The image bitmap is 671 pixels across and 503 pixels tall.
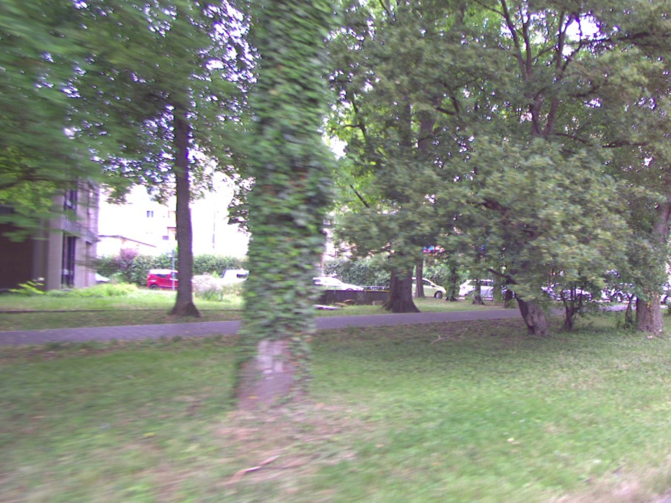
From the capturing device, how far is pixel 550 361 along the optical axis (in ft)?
28.6

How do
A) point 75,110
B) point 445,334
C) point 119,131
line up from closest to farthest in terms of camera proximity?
1. point 75,110
2. point 119,131
3. point 445,334

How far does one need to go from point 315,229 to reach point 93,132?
201cm

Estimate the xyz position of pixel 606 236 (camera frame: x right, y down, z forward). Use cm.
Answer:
(377, -21, 717)

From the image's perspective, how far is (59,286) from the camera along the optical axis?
22.7 meters

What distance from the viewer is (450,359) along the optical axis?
30.4 ft

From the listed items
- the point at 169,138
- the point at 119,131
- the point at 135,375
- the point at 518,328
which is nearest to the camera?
the point at 119,131

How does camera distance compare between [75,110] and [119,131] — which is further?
[119,131]

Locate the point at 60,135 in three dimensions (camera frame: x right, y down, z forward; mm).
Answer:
(-2166, -892, 4682)

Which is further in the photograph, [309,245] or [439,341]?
[439,341]

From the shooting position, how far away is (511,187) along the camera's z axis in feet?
24.0

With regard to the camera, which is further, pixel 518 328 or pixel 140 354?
pixel 518 328

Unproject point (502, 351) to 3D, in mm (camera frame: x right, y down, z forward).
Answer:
(3209, 1832, 9995)

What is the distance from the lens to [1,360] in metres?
8.87

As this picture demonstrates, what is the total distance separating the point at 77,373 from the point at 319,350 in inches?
161

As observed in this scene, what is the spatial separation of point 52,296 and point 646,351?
65.3 feet

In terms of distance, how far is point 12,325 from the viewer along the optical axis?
13.7 metres

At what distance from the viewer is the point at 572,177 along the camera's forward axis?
7911mm

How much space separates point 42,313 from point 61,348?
20.2 feet

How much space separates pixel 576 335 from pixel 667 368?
4632mm

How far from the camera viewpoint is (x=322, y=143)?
4.97 metres

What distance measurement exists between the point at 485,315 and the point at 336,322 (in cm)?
567

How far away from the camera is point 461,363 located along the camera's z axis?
8909 mm
